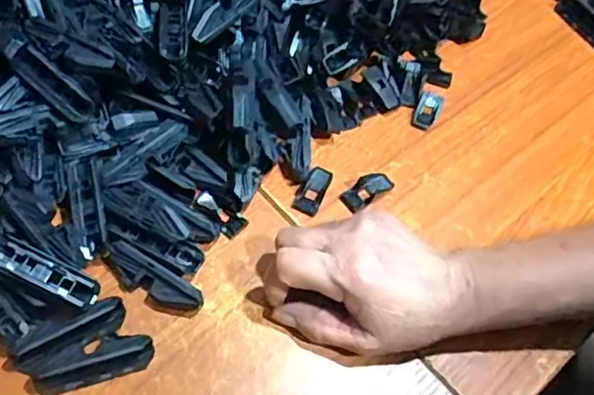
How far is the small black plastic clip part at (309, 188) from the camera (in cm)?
42.4
